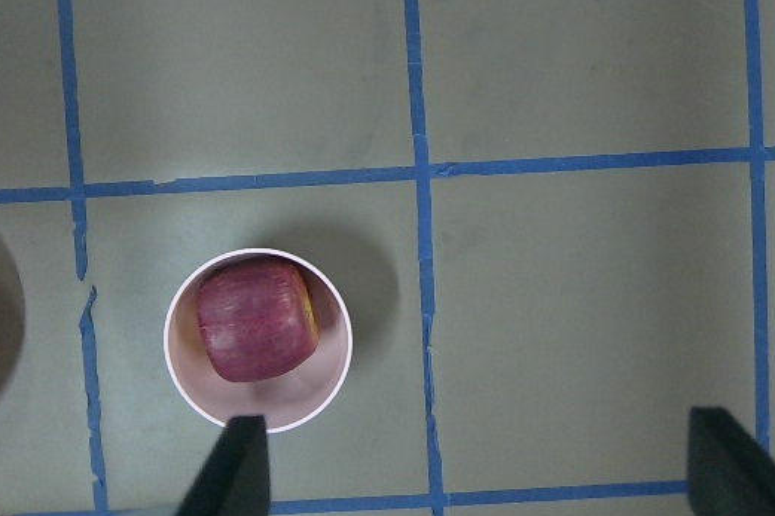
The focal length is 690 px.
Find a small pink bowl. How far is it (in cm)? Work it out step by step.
Location: (289, 399)
Opposite edges: (164, 340), (351, 340)
Span in the image = 351 - 164 = 187 px
Physical span ≈ 12.1 cm
Distance from the camera = focal length × physical span / span in the image = 690 × 12.1 / 187 = 44.6 cm
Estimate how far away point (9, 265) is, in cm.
49.0
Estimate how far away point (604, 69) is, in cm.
48.1
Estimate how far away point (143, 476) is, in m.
0.500
